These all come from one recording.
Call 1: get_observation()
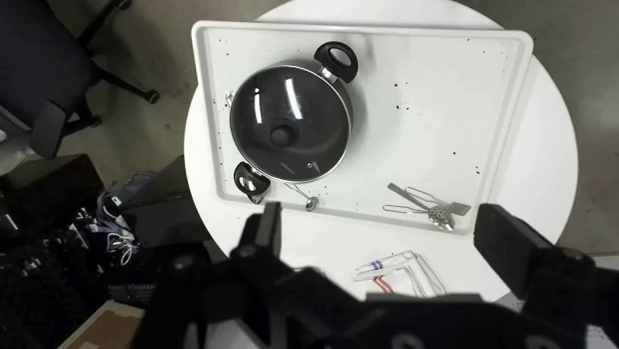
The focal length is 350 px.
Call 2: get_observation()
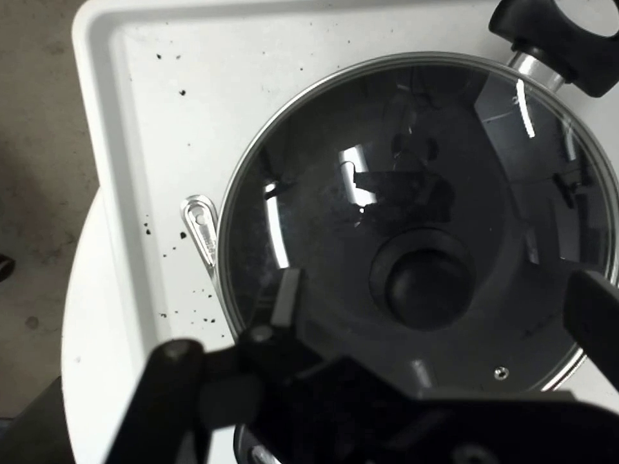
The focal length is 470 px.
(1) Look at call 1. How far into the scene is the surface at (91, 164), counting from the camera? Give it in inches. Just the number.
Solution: 83.2
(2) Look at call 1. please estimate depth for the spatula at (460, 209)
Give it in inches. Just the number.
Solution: 32.0
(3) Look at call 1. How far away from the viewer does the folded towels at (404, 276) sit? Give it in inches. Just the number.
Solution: 37.5
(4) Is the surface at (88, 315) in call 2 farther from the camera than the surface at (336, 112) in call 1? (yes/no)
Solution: no
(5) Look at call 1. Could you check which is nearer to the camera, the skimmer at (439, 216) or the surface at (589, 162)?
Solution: skimmer at (439, 216)
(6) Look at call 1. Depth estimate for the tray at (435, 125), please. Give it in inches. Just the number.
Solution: 29.3
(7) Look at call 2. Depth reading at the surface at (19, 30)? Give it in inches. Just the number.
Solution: 45.8
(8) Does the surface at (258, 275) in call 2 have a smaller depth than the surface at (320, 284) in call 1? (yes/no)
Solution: no
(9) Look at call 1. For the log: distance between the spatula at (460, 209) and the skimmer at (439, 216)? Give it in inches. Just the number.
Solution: 2.0
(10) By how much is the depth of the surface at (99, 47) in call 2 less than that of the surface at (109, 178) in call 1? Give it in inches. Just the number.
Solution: 70.6
